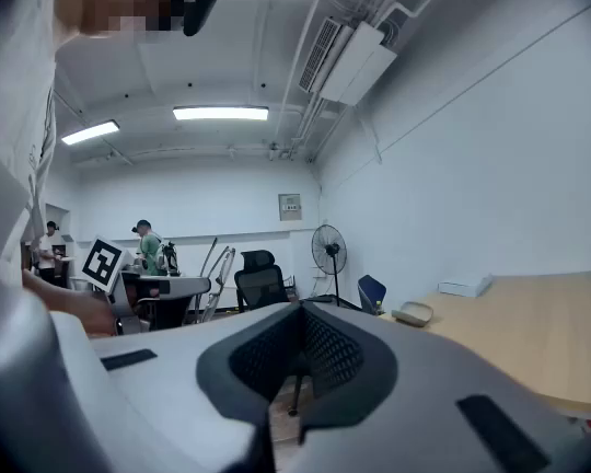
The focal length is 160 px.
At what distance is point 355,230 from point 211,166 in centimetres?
283.7

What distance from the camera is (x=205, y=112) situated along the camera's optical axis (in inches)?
60.60

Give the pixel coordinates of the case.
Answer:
[415, 314]

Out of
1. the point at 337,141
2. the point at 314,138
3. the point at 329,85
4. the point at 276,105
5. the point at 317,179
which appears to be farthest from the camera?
the point at 317,179

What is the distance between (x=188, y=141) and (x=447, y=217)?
12.436 feet

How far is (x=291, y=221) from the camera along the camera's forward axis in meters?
3.195

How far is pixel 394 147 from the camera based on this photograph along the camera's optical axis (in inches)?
57.30

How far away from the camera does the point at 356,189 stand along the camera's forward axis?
2.209 meters

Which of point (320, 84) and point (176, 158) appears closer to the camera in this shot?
point (320, 84)

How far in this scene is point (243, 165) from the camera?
9.908 feet

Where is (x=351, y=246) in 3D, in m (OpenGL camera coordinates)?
(0.858, -0.166, -2.448)

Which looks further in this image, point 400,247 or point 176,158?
point 176,158

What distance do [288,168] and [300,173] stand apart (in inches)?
10.88

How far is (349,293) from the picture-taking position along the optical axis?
101.92 inches

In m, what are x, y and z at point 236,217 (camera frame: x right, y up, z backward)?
(-1.071, 0.340, -2.940)

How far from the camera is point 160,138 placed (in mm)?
2276

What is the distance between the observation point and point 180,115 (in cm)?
148.9

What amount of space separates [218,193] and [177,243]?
117.2 centimetres
